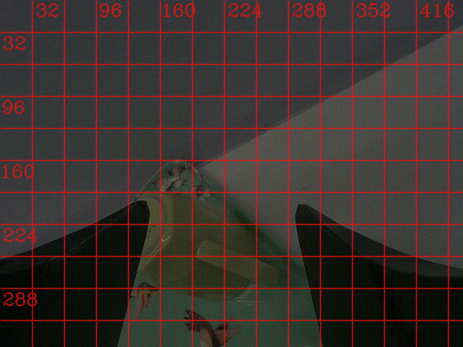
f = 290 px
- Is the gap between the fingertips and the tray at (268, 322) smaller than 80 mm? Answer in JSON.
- {"result": false}
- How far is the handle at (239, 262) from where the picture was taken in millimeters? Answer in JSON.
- {"result_mm": 209}
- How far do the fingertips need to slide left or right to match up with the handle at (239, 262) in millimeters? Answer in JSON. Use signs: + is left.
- {"left_mm": -12}
